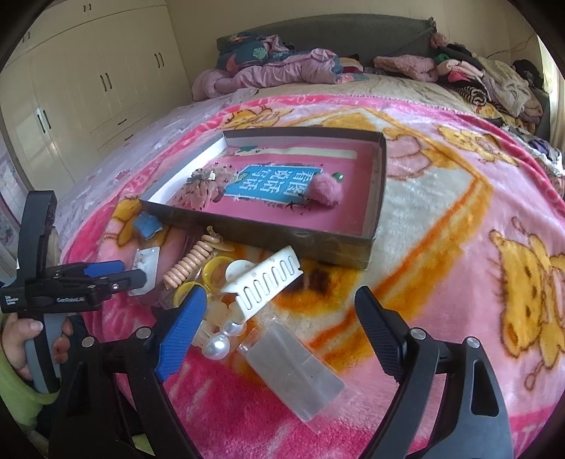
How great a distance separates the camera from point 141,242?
263 millimetres

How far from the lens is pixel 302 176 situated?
28.2 cm

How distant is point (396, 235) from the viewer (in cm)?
18.9

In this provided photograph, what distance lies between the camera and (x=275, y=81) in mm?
1138

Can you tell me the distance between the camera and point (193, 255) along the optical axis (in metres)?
0.198

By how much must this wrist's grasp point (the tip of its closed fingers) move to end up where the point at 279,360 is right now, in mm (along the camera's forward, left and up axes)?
(1, 2, -52)

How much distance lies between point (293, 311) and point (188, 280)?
0.326ft

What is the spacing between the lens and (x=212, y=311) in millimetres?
154

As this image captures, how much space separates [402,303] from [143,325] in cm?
24.4

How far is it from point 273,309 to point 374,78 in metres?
1.478

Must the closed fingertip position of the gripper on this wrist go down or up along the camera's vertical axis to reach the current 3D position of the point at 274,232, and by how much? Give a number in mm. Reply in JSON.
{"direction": "up", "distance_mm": 36}

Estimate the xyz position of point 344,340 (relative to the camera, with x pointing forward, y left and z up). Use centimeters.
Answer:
(14.0, -4.7, -8.0)

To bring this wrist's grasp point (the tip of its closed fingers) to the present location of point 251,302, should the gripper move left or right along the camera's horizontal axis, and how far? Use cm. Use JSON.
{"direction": "left", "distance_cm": 2.0}

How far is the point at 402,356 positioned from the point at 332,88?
1110 mm

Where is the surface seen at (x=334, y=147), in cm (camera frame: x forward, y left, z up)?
(32.7, -8.8, 13.8)

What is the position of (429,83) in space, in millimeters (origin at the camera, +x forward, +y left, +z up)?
(928, -991, 989)

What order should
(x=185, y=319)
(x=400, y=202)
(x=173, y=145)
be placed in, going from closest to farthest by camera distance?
(x=185, y=319) < (x=400, y=202) < (x=173, y=145)

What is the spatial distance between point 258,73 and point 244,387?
1.544m

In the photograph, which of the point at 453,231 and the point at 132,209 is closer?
the point at 453,231

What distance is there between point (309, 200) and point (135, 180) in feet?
1.451

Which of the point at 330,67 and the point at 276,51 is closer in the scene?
the point at 330,67

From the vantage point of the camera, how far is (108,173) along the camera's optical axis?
0.597 metres

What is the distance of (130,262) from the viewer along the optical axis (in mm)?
240

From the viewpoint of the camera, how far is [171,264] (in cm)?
22.4

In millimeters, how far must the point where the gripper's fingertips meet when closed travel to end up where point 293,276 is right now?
45

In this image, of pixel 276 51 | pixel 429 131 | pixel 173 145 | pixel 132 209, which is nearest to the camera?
pixel 132 209
